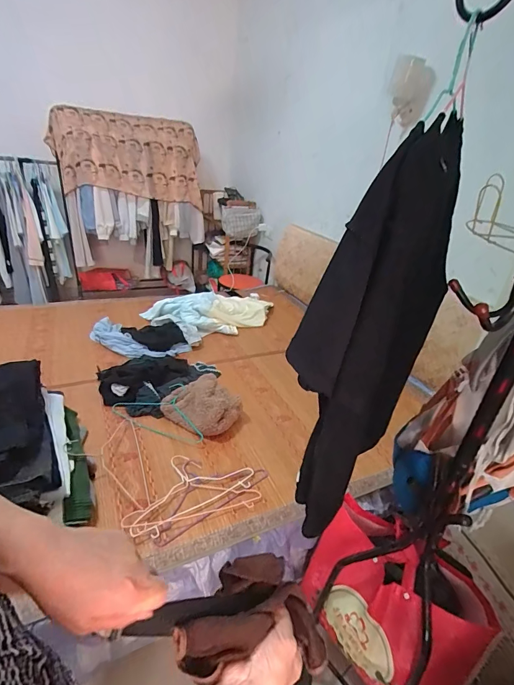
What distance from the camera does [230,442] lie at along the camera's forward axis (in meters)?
1.24

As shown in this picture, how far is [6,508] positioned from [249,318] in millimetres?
1742

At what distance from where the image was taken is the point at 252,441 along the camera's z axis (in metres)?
1.26

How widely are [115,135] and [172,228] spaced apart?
2.148 feet

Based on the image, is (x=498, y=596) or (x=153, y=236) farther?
(x=153, y=236)

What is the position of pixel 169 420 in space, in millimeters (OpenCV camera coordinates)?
(-322, 285, 1310)

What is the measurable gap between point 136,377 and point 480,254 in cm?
144.4

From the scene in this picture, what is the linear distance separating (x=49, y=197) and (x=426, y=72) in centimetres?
216.5

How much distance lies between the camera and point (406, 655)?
0.75 metres

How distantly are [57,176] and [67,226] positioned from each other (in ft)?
1.00

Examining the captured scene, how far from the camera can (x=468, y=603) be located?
0.77 meters

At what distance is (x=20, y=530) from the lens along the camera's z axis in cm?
30.7

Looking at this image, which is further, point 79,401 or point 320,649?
point 79,401

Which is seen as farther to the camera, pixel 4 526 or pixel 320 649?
pixel 320 649

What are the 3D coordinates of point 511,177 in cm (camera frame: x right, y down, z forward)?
(111.8, -72.3, 157.6)

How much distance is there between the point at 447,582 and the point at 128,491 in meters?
0.85

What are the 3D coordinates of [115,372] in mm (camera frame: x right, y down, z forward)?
(-567, 123, 1438)

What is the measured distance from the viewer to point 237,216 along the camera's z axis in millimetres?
2642

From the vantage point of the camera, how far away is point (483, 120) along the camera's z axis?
143.3 centimetres

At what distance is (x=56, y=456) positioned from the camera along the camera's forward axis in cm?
96.9

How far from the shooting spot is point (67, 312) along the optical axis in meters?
1.86

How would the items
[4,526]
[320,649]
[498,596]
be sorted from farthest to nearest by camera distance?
[498,596] > [320,649] > [4,526]

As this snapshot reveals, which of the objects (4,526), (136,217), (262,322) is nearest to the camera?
(4,526)
